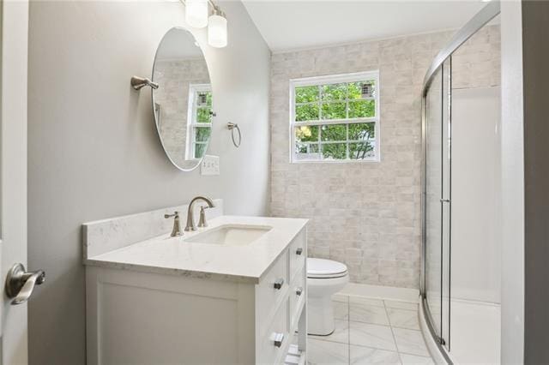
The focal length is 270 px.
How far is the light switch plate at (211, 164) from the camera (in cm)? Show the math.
Opposite edges: (210, 154), (210, 175)
Real size ≈ 12.6 cm
Size in the image = 175 - 154 = 21 px
Depth = focal length × real size / size in the image = 270 × 12.6 / 21 = 162.0 cm
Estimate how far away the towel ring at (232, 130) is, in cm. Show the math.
Opposite edges: (229, 122), (238, 147)
Real size ≈ 19.3 cm
Size in the image = √((238 - 229)² + (147 - 122)²) = 27 px
Depth = focal length × real size / size in the image = 270 × 19.3 / 27 = 193.0 cm
